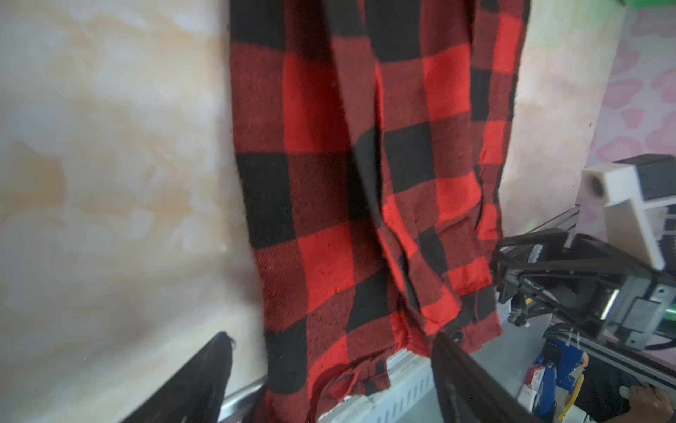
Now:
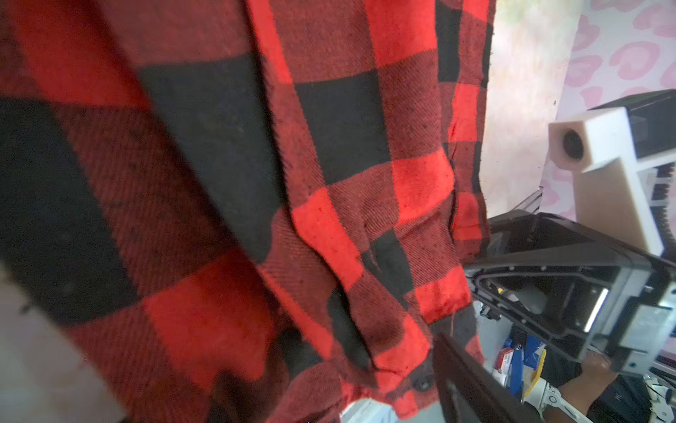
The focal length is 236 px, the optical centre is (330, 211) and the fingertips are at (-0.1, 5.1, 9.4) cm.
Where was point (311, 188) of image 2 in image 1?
[388, 194]
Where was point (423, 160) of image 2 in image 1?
[458, 179]
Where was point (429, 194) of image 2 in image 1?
[461, 203]
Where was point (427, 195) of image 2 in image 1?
[459, 203]
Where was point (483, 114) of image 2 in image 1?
[507, 142]
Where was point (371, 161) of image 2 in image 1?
[422, 179]
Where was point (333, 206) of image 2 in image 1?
[397, 207]
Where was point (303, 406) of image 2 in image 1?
[368, 345]
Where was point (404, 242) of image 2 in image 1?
[441, 236]
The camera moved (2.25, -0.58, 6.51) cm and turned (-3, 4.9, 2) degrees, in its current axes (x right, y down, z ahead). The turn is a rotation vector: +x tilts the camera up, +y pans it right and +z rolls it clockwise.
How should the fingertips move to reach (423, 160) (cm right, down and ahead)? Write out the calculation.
Match in image 1: (458, 179)
Lens distortion: small, but non-square pixels can throw off triangulation
Depth by eye: about 10.7 cm
Right of the camera = (x - centre x) * depth / focal length = (423 - 330) * 10.7 / 236 = 4.2 cm
Down from the camera = (y - centre y) * depth / focal length = (160 - 211) * 10.7 / 236 = -2.3 cm
Offset = (right, down, depth) - fingertips = (4.2, -2.3, 10.7) - (-0.1, 5.1, 9.4) = (4.3, -7.4, 1.3) cm
Would closing now pinch that exact spot? no
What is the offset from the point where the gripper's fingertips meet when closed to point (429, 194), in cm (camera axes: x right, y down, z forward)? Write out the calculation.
Match in image 1: (461, 203)
Lens distortion: small
Corrected for the turn = (461, 203) rotated by (3, -4.9, -2) degrees = (436, 187)
Parallax in x = 436 - 429 = 7 px, too small to triangulate
Depth by eye: about 11.6 cm
Right of the camera = (x - centre x) * depth / focal length = (429 - 330) * 11.6 / 236 = 4.9 cm
Down from the camera = (y - centre y) * depth / focal length = (194 - 211) * 11.6 / 236 = -0.8 cm
Offset = (right, down, depth) - fingertips = (4.9, -0.8, 11.6) - (-0.1, 5.1, 9.4) = (5.0, -5.9, 2.2) cm
Would closing now pinch that exact spot? no
